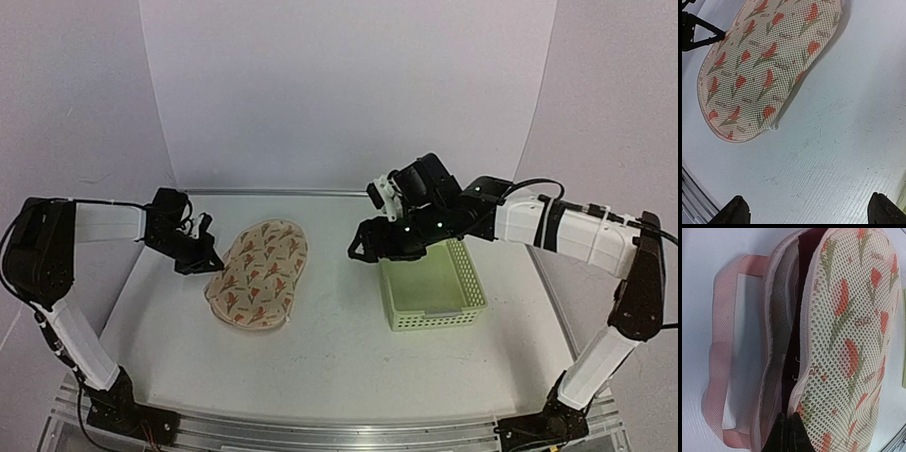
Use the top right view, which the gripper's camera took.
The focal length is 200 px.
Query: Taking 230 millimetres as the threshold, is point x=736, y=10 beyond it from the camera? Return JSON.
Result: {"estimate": true}
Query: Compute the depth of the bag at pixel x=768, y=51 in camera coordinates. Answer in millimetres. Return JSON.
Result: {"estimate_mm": 312}
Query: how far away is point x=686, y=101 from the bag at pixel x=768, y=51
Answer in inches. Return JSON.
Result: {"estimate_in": 12}
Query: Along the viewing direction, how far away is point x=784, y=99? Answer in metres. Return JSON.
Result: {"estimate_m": 0.32}
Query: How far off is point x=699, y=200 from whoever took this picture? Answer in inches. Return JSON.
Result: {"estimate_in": 16}
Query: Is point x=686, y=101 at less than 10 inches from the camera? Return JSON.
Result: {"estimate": false}
